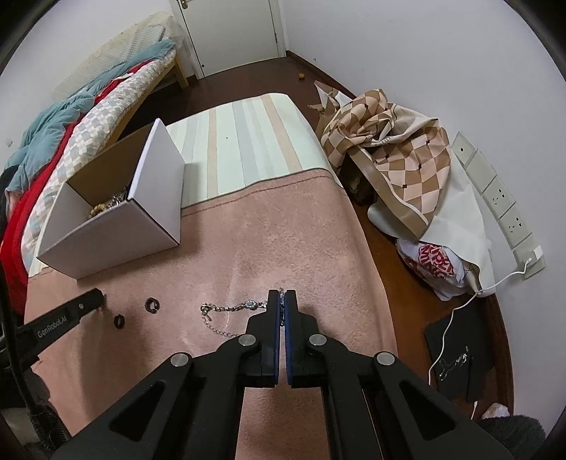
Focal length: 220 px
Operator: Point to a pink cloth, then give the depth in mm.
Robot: 283,241, 172 mm
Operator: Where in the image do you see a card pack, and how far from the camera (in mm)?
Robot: can't see any card pack
